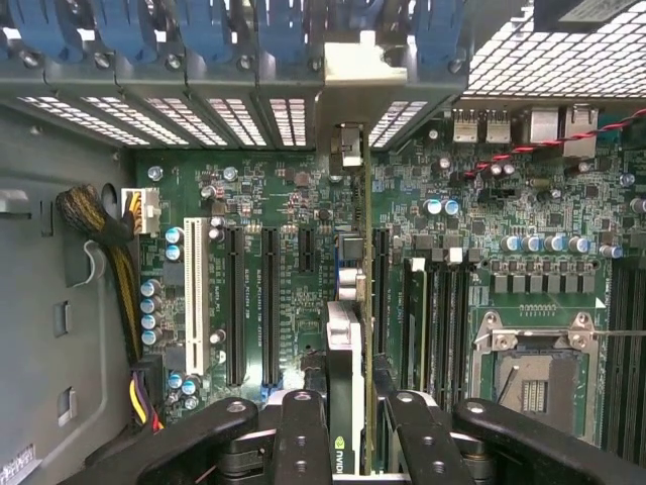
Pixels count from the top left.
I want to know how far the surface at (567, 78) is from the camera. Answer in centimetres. Around 16.6 cm.
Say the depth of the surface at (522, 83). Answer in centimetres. Around 17.2 cm.
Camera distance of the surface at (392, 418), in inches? Around 3.8 in.
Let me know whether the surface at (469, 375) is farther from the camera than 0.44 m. No.
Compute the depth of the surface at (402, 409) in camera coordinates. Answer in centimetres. Around 10.0 cm.
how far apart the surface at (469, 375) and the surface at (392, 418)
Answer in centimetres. Around 15.7 cm.
